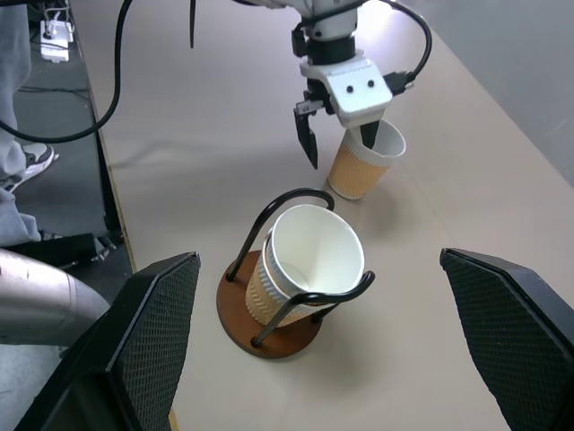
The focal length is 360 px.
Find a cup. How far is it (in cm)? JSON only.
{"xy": [357, 168], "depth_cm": 40.6}
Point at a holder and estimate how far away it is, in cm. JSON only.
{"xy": [267, 341], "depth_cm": 31.6}
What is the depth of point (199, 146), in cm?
42.2
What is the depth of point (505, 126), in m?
0.717
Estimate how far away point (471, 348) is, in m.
0.089
